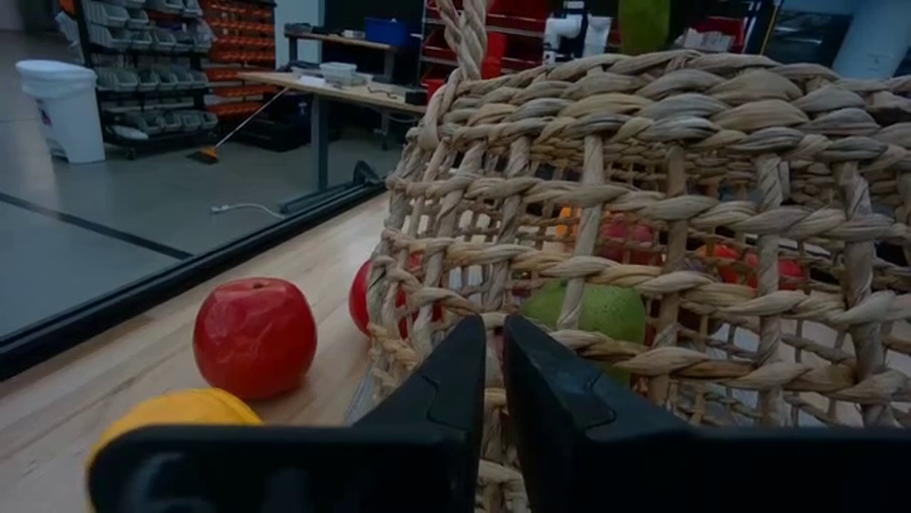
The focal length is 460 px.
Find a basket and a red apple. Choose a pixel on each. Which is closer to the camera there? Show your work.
Basket: at (735, 151), depth ≈ 12.7 cm
Red apple: at (254, 332), depth ≈ 28.3 cm
Depths: 12.7 < 28.3
Answer: basket
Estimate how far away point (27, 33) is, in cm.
432.6
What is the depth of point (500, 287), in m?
0.138
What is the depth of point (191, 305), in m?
0.385
